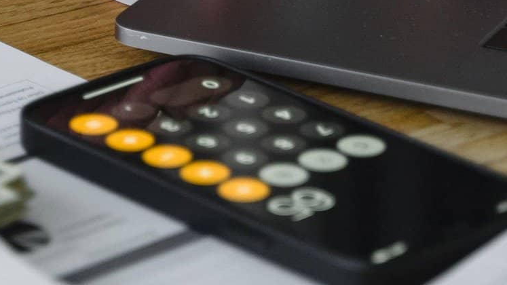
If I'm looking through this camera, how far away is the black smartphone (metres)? 0.593
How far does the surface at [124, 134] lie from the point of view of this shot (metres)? 0.611
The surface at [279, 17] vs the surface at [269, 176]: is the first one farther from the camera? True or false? True
